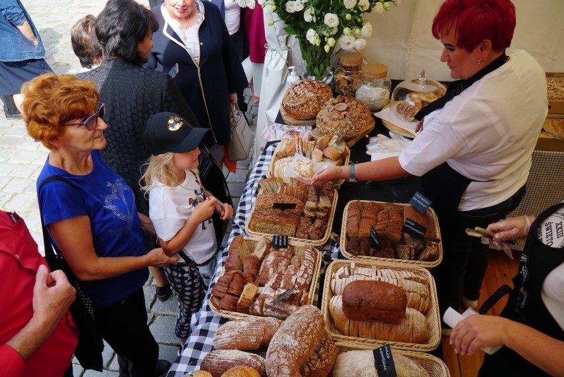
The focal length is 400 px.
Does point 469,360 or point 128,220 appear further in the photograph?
point 469,360

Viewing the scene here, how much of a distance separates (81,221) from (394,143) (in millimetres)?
2251

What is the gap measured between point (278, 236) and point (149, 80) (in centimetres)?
123

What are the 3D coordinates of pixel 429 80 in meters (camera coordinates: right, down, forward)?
(1.26, -0.92, 3.46)

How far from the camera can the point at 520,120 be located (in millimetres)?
1858

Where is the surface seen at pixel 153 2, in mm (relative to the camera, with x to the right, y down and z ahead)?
(-1637, -2356, 5145)

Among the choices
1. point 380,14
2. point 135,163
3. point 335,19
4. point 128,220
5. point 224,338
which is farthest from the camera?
point 380,14

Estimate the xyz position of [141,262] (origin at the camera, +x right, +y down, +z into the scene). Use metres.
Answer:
(-0.73, 0.38, 2.10)

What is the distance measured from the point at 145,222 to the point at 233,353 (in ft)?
3.71

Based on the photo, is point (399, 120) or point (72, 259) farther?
point (399, 120)

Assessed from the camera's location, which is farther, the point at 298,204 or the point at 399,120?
the point at 399,120

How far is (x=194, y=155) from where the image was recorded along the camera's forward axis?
2.23m

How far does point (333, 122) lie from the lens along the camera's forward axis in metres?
3.04

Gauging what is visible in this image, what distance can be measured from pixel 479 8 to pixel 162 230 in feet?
6.25

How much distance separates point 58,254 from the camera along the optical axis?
185 centimetres

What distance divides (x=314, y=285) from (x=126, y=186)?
113 cm

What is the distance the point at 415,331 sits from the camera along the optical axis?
1789 mm

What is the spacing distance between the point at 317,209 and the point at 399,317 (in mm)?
852

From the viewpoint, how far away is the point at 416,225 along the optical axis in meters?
2.13

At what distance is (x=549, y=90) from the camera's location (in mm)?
3217

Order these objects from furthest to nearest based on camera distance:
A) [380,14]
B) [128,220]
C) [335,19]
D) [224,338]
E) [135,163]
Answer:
[380,14]
[335,19]
[135,163]
[128,220]
[224,338]

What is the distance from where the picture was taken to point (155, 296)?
134 inches

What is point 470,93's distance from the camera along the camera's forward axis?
6.10 ft
